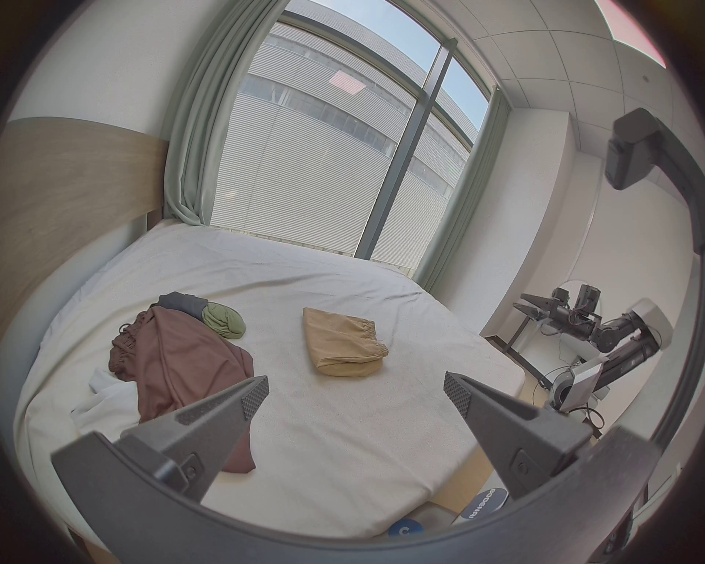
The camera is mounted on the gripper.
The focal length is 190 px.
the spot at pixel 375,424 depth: 38 centimetres
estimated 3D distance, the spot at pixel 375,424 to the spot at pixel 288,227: 137 centimetres
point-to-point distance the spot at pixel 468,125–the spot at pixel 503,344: 270 centimetres
